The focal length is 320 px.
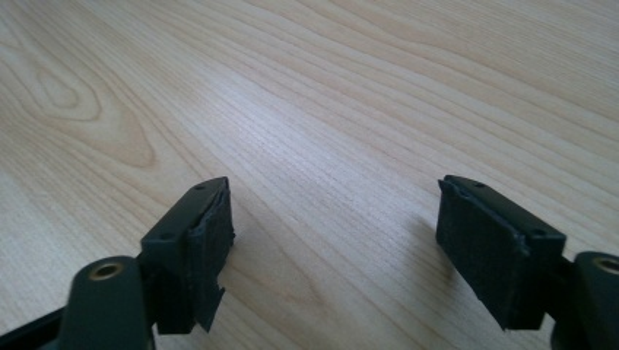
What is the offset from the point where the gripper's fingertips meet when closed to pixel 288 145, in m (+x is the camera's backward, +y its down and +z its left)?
(-0.018, -0.019, 0.017)

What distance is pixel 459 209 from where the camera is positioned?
0.082 metres

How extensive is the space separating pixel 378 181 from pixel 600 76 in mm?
129

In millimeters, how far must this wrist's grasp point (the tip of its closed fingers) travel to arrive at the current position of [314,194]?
10

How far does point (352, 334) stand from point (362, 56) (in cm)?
12.5

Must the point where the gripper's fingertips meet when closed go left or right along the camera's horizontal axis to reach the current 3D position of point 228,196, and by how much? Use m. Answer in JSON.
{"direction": "left", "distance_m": 0.031}

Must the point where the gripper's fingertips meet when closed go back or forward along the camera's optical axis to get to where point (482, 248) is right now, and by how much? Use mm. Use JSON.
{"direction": "back", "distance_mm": 40}

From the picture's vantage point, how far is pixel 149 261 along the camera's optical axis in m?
0.062

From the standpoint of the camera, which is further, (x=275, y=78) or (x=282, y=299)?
(x=275, y=78)

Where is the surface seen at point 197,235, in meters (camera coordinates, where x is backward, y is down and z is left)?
(-0.066, 0.013, 0.023)

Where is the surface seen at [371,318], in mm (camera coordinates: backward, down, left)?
(-98, 45, -19)

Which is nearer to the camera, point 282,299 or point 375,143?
point 282,299

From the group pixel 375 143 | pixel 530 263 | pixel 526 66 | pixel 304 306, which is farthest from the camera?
pixel 526 66

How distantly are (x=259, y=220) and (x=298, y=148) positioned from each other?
0.113 ft

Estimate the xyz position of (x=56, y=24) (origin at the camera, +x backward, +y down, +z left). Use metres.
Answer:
(-0.168, -0.081, 0.135)

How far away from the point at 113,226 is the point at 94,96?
68 millimetres

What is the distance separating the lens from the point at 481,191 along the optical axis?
0.258 ft

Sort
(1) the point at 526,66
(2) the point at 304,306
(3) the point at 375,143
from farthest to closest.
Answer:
(1) the point at 526,66, (3) the point at 375,143, (2) the point at 304,306

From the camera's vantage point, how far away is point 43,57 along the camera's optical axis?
0.155 meters

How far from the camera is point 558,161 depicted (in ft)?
0.422

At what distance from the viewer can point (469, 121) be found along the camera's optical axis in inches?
5.43

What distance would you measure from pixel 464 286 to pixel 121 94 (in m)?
0.160

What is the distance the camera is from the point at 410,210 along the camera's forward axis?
117 mm

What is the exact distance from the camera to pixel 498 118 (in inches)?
5.47

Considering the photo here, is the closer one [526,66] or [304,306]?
[304,306]

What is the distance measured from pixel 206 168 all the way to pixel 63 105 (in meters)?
0.076

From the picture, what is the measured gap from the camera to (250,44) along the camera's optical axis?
0.162 meters
